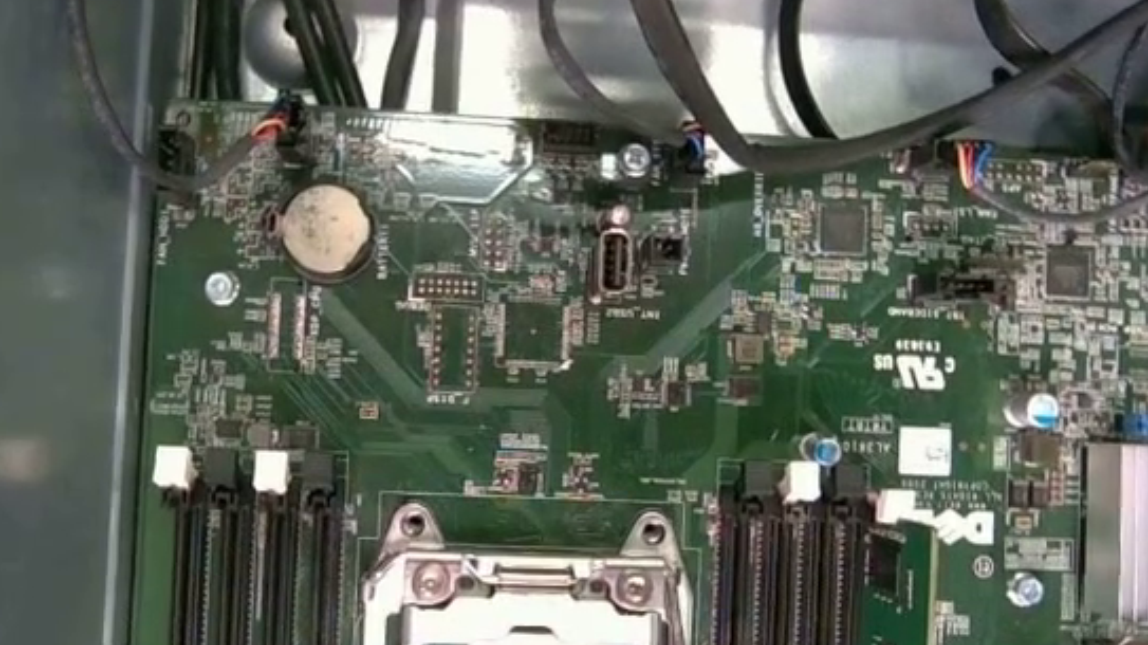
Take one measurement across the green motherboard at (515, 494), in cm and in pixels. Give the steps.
Physical size ≈ 22.8 cm
Edge pixels: (142, 494), (1094, 494)
Size in the image = 1094 - 142 = 952 px
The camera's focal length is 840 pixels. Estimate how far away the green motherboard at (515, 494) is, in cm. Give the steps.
Distance = focal length * physical size / size in the image = 840 * 22.8 / 952 = 20.1 cm
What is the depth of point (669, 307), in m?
0.201
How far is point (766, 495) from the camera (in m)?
0.182
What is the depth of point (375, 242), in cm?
19.7
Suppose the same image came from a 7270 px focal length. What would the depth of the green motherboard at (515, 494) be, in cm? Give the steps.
Distance = focal length * physical size / size in the image = 7270 * 22.8 / 952 = 174.1 cm
